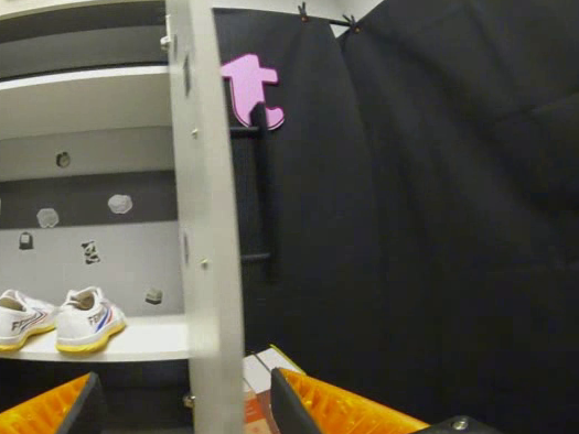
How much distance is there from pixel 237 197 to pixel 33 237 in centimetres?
50.8

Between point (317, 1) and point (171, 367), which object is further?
point (317, 1)

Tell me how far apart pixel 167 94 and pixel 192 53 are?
36.8 cm

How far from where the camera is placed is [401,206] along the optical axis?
0.959 metres

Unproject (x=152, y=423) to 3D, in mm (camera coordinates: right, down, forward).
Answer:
(-199, 406, 472)

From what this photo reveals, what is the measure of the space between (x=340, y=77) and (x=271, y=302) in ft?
2.573

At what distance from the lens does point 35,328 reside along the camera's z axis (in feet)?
1.262

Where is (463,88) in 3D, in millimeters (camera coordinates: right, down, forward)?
(462, -342, 755)

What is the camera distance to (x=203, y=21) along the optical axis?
0.205 metres

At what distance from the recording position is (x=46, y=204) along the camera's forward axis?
23.42 inches

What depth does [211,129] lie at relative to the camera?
0.197 meters

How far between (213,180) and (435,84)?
0.865 meters

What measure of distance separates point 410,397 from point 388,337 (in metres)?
0.217

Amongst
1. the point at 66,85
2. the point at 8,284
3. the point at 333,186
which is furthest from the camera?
the point at 333,186

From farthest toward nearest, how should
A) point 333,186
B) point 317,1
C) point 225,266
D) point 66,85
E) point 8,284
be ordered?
1. point 317,1
2. point 333,186
3. point 8,284
4. point 66,85
5. point 225,266

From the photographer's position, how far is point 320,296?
0.922m

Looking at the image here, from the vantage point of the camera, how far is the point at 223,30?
0.949m

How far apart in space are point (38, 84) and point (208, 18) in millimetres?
366

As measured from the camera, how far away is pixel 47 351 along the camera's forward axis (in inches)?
13.89

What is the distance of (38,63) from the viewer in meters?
0.525

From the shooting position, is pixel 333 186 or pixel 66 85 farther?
pixel 333 186

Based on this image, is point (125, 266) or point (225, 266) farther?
point (125, 266)

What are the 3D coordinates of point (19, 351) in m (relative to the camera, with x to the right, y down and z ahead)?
(-0.345, 0.218, 0.338)
